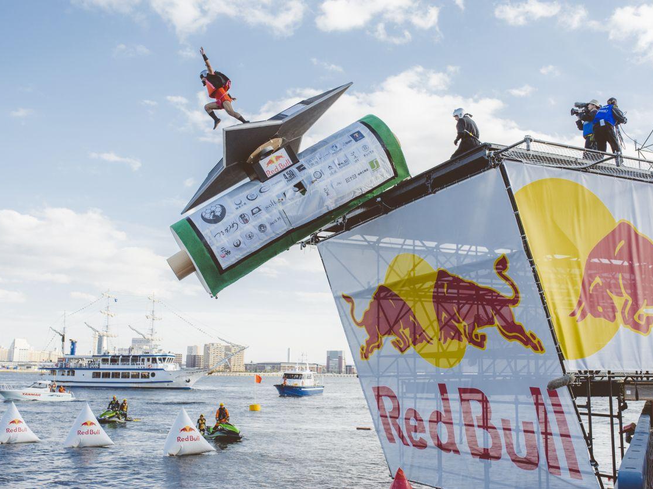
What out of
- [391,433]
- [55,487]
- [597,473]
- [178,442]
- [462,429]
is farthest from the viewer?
[178,442]

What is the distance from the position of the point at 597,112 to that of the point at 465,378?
25.4 feet

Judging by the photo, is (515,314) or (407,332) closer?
(515,314)

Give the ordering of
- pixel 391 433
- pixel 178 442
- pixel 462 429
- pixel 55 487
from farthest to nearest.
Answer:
pixel 178 442, pixel 55 487, pixel 391 433, pixel 462 429

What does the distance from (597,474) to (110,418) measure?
143ft

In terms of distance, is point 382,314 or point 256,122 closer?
point 256,122

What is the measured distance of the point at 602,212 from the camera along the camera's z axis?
12.6 metres

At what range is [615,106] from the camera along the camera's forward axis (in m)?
14.3

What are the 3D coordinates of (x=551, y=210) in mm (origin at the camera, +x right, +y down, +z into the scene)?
(4785, -717, 11827)

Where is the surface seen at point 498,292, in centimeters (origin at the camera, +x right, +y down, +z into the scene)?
(373, 104, 1210)

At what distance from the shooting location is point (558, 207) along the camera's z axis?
11.9 meters

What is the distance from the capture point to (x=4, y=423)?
36.8 meters

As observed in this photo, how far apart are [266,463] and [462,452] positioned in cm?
2055

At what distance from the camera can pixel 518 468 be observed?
1185 centimetres

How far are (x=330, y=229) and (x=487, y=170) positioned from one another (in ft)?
20.2

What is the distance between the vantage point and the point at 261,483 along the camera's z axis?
1023 inches

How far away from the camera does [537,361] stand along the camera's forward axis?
11319mm

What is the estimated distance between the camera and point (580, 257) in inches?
471

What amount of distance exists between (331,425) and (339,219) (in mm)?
39916

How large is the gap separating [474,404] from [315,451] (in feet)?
83.4

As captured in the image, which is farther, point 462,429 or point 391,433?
point 391,433

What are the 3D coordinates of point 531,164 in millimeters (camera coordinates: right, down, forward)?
(4304, -1691, 11678)

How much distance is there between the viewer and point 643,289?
1287cm
